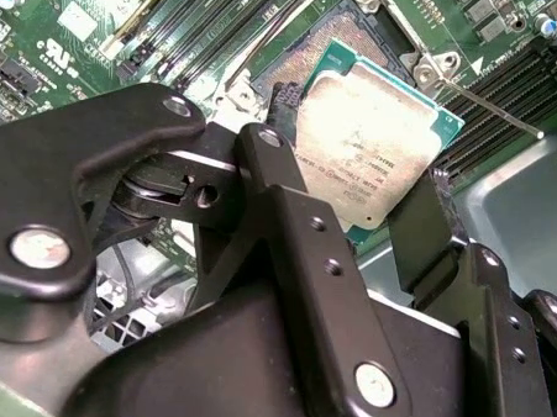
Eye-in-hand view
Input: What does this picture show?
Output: A black robotic gripper holds a computer processor above a green circuit board with memory slots.
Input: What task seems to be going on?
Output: Installing or removing a processor
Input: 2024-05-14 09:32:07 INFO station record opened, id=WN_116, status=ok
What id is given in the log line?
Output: WN_116
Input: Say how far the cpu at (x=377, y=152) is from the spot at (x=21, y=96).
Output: 188 mm
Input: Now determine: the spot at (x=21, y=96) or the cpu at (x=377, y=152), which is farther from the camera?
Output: the spot at (x=21, y=96)
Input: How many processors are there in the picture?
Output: There is one processor.
